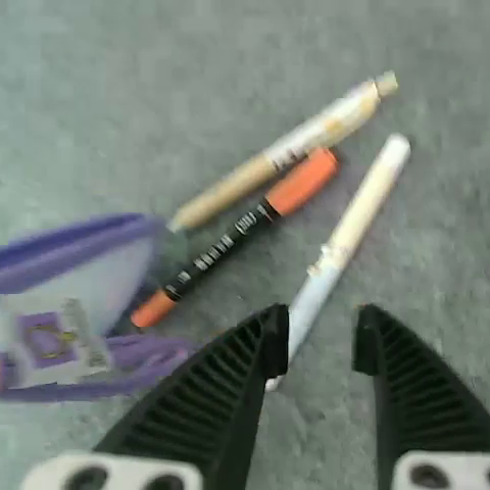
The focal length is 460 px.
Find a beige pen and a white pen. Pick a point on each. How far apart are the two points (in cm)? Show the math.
Beige pen: pixel (288, 148), depth ~ 24.9 cm
White pen: pixel (349, 230), depth ~ 23.5 cm
Offset across the image ~ 5.5 cm
Depth offset = 24.9 - 23.5 = 1.4 cm
Total distance = sqrt(offset across the image**2 + depth offset**2) = sqrt(5.5**2 + 1.4**2) = 5.7 cm
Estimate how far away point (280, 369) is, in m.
0.127
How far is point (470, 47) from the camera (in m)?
0.228
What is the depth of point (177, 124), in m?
0.282
